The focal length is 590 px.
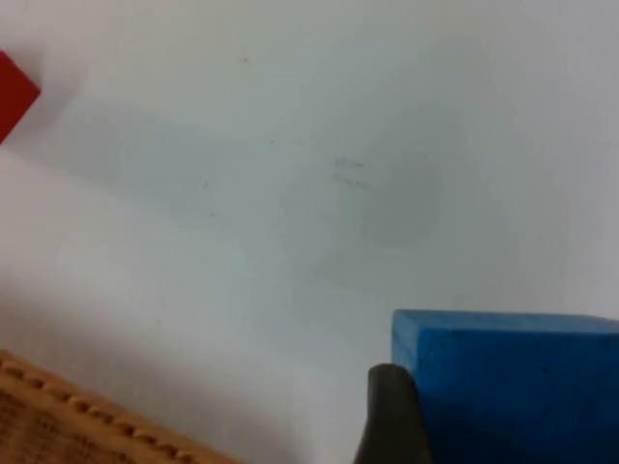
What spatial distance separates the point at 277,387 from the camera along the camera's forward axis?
34.9cm

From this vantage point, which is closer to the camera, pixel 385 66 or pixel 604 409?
pixel 604 409

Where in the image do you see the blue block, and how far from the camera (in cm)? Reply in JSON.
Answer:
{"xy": [513, 386], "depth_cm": 10.9}

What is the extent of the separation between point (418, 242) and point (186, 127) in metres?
0.169

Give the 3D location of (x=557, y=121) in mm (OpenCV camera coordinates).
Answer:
(162, -83, 387)

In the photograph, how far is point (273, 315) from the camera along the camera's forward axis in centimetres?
35.9

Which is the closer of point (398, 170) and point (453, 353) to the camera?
point (453, 353)

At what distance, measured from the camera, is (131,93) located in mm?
398

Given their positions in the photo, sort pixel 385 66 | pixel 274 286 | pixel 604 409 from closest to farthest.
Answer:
pixel 604 409, pixel 274 286, pixel 385 66

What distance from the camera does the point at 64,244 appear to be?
372mm

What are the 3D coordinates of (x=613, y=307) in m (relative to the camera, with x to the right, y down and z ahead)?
(0.183, 0.036, 0.357)

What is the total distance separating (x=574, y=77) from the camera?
0.395m

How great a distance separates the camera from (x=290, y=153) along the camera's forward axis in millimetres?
385

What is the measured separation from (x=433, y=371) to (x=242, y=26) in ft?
1.158

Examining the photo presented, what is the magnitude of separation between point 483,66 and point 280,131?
143 mm

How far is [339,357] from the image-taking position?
352 millimetres

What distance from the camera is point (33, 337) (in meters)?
0.358

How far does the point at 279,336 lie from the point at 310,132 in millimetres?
135
